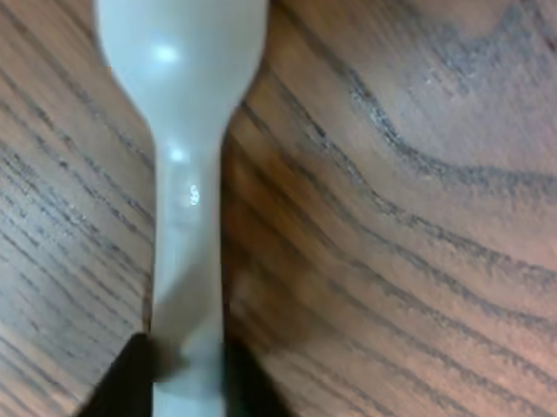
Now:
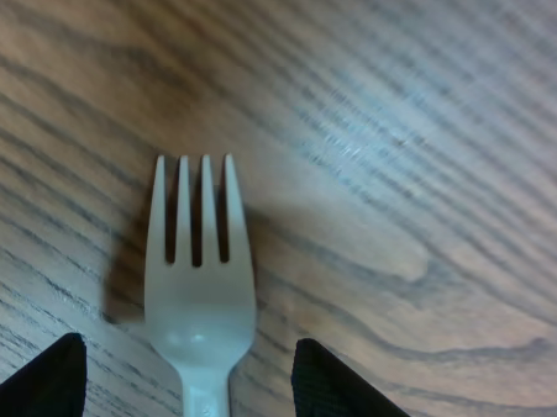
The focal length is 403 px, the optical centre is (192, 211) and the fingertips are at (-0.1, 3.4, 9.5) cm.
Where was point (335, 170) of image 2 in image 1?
out of view
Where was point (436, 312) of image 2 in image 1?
[483, 100]
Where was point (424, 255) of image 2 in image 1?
out of view
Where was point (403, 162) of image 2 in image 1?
out of view
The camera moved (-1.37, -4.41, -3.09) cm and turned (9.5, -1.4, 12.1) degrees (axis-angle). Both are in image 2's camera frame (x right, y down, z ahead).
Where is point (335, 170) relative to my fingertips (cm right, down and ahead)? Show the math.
Same point in image 1: out of view, so can't triangulate
Depth ≈ 9.3 cm
Right of the camera = (x − centre x) × depth ÷ focal length = (335 − 192) × 9.3 ÷ 403 = 3.3 cm
Down from the camera = (y − centre y) × depth ÷ focal length = (170 − 211) × 9.3 ÷ 403 = -0.9 cm
Offset = (right, down, depth) − fingertips = (3.3, -0.9, 9.3) − (-0.1, 3.4, 9.5) = (3.4, -4.3, -0.2) cm
Between the fingers? no
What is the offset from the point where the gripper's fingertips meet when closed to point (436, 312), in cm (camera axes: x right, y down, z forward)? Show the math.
Same point in image 1: (483, 100)
Lens distortion: small
With the camera's turn undone = (483, 100) rotated by (-9.5, 1.4, -12.1) degrees = (463, 110)
Shift in y = 110 − 312 = -202 px
Pixels from centre = 110 − 211 = -101 px
Depth = (focal length × move down − pixels from centre × move ahead) ÷ shift = (403 × (-4.41) − (-101) × (-3.09)) ÷ (-202) = (-1777.23 − 312.09) ÷ (-202) = -2089.32 ÷ (-202) = 10.3 cm
Right of the camera = (x − centre x) × depth ÷ focal length = (436 − 192) × 10.3 ÷ 403 = 6.2 cm
Down from the camera = (y − centre y) × depth ÷ focal length = (312 − 211) × 10.3 ÷ 403 = 2.6 cm
Offset = (right, down, depth) − fingertips = (6.2, 2.6, 10.3) − (-0.1, 3.4, 9.5) = (6.3, -0.8, 0.8) cm
Between the fingers? no
